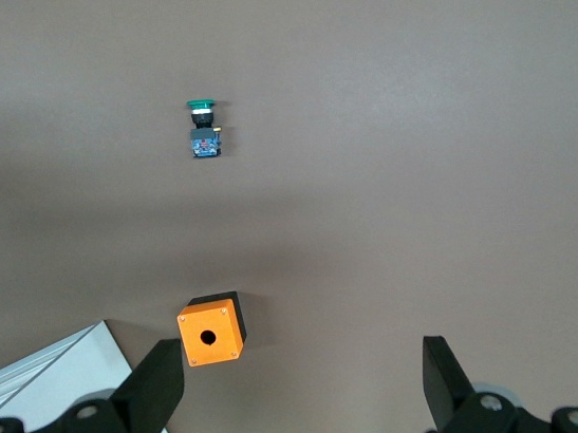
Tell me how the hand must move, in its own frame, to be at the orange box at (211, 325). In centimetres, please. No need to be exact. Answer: Left: 15 cm; down: 17 cm; forward: 39 cm
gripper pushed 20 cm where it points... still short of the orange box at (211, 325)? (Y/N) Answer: Y
